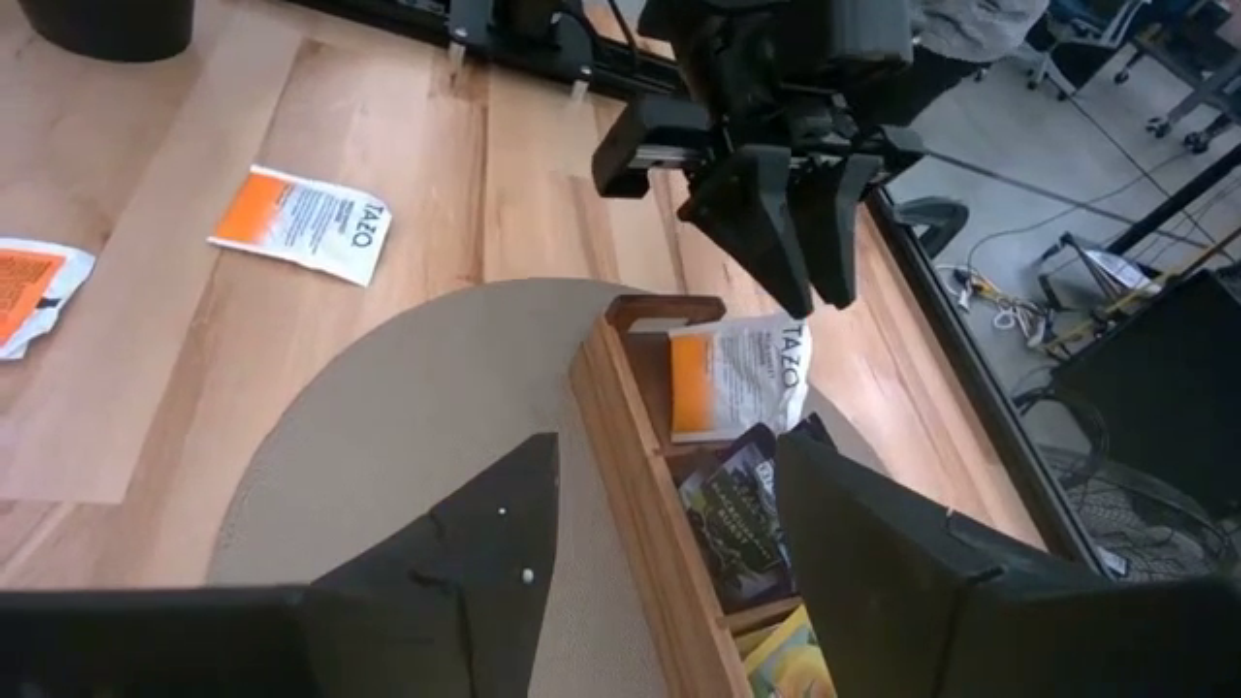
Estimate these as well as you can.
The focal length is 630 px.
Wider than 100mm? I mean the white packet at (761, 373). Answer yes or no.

no

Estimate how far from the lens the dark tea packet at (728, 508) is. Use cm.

about 27.3cm

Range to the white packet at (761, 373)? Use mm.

about 310mm

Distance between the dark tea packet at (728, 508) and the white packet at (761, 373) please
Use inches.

about 2.8in

